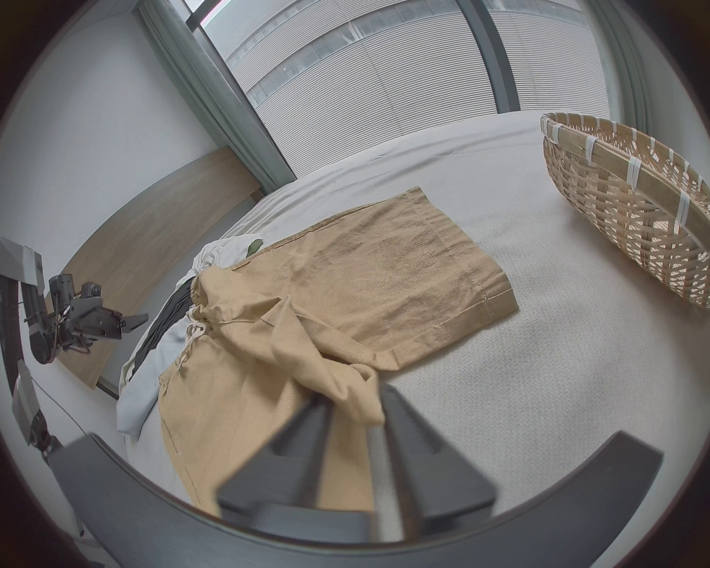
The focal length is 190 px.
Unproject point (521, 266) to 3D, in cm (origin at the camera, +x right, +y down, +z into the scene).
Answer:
(12.5, -1.4, 11.5)

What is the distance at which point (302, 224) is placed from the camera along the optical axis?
0.386 meters

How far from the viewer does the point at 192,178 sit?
2.613ft

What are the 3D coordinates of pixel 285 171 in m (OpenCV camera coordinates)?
(-0.461, -0.763, 1.127)

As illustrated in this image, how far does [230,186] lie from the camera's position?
1.017m

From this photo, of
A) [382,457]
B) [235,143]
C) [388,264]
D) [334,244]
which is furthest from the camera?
[235,143]

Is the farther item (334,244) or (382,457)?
(334,244)

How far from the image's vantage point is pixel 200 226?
0.843 m

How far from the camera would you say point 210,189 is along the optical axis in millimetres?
894

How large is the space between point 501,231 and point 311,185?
0.697 metres

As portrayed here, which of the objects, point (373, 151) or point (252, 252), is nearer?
point (252, 252)

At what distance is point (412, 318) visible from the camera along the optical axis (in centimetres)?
13.0

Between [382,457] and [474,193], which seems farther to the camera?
[474,193]

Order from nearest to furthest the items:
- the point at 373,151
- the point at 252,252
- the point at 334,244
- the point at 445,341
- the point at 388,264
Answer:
the point at 445,341, the point at 388,264, the point at 334,244, the point at 252,252, the point at 373,151

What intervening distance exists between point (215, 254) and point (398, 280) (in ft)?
1.716

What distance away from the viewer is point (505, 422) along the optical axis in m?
0.066

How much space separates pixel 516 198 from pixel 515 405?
0.211 metres

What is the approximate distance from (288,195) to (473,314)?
82.8 cm

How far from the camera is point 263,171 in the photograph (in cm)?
112.2

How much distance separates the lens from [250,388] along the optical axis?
0.135 metres

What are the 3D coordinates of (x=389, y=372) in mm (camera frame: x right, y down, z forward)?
(23, 57, 117)

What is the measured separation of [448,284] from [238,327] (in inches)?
6.26
